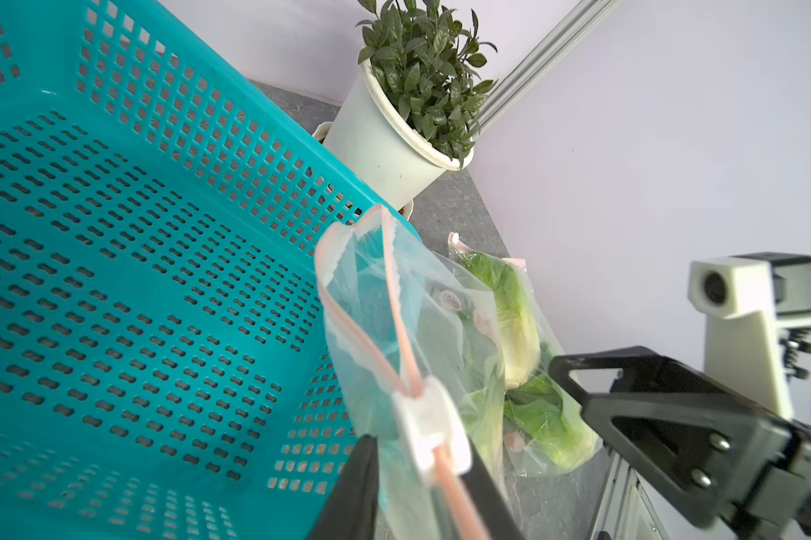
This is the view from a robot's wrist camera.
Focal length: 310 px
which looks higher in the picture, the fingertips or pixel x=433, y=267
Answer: In the picture, pixel x=433, y=267 appears higher than the fingertips.
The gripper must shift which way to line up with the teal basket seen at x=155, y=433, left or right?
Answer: Left, no doubt.
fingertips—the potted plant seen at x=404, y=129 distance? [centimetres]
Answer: Around 28.0cm, I'd say.
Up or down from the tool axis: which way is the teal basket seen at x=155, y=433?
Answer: The gripper should go down.
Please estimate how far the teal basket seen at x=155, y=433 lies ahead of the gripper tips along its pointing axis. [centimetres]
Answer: 7.9cm or so.
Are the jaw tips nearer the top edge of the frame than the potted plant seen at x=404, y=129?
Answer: No.
